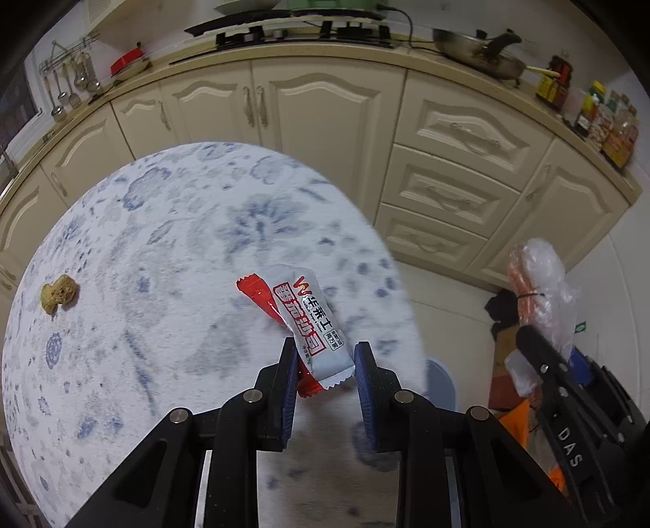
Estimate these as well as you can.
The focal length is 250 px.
Find the depth of the round bench seen at (163, 264). [cm]

17.9 centimeters

The snack wrapper seen at (308, 321) — depth? [cm]

12.8 centimeters

Kindly provide the distance between the round bench seen at (163, 264) and the snack wrapper seen at (308, 321). [cm]

14.1 centimeters

Answer this for the image: the point at (325, 100) closer to the camera than the point at (424, 317)?

yes

Compare the depth of the point at (318, 312) and the point at (230, 111); which is closer to the camera?

the point at (318, 312)

